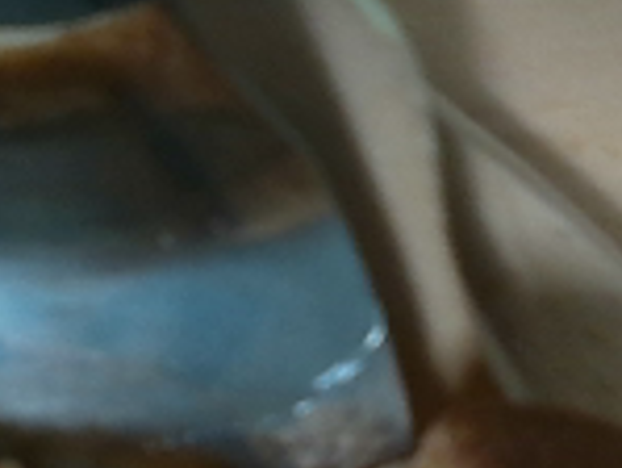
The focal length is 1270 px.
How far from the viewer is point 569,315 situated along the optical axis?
3.70 inches

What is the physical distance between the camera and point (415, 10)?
103mm

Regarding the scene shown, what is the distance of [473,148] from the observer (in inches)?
3.48

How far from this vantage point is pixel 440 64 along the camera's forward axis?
105 millimetres

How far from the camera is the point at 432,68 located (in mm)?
105

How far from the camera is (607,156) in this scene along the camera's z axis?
10.9 cm

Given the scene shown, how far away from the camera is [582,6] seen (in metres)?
0.10

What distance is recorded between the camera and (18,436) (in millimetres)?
67
